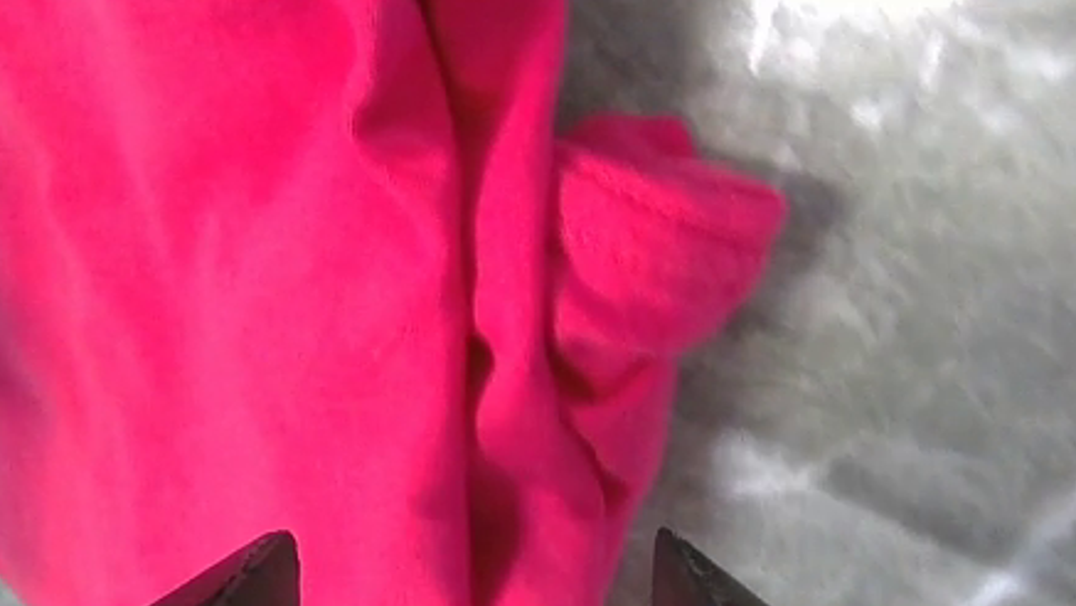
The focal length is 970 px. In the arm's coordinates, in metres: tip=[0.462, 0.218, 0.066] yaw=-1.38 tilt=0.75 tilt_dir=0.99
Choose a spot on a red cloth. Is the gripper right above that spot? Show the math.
Red cloth: pixel (257, 254)
Going straight down, the gripper lands at: (526, 518)
Error right in the picture ≈ -0.047 m
Error up in the picture ≈ 0.041 m
Picture right, in the arm's axes = (cos(yaw), sin(yaw)) = (cos(-1.38), sin(-1.38)) = (0.190, -0.982)
Picture up, in the arm's axes = (-sin(yaw), cos(yaw)) = (0.982, 0.190)
Move = error right · picture right + error up · picture up = -0.047 · (0.190, -0.982) + 0.041 · (0.982, 0.190) = (0.031, 0.054) m
Goal = tip + move = (0.462, 0.218) + (0.031, 0.054) = (0.493, 0.272) m
Length of the move = √(0.031² + 0.054²) = 0.062 m
Lined up (within 0.02 m)? 0.062 ≥ 0.02, so no
